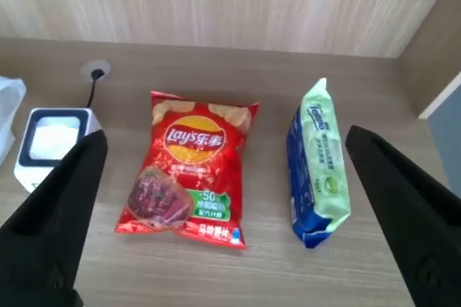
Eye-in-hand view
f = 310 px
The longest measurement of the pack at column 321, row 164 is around 20.6 cm.
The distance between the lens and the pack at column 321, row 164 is 36.0 cm.
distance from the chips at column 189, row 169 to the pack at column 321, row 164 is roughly 16.2 cm
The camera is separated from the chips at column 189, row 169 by 40.2 cm.
